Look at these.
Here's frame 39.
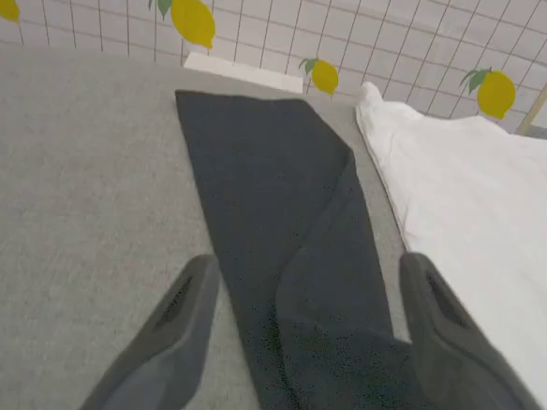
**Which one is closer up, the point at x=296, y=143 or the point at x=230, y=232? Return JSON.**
{"result": "point at x=230, y=232"}

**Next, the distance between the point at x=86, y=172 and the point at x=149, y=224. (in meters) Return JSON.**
{"result_m": 0.059}

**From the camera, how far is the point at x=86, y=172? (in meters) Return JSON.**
{"result_m": 0.281}

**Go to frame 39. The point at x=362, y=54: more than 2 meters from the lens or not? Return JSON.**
{"result": false}

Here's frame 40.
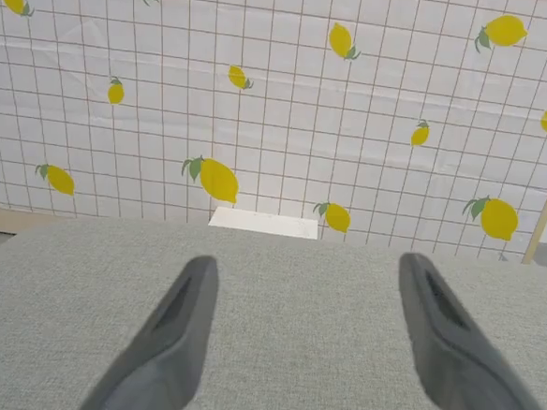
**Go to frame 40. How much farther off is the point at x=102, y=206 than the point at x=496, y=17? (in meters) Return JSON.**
{"result_m": 0.231}

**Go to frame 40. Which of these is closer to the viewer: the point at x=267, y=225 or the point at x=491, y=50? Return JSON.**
{"result": "point at x=491, y=50"}

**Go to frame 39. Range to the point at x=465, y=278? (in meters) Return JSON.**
{"result_m": 0.256}

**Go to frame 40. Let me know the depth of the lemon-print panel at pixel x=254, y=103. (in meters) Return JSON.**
{"result_m": 0.910}

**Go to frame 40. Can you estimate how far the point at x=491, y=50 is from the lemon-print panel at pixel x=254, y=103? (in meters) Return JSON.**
{"result_m": 0.444}

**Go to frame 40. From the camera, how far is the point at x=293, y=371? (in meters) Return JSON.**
{"result_m": 0.288}

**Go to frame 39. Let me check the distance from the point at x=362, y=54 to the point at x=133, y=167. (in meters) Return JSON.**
{"result_m": 0.692}

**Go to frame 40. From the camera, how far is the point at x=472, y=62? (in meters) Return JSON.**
{"result_m": 0.842}

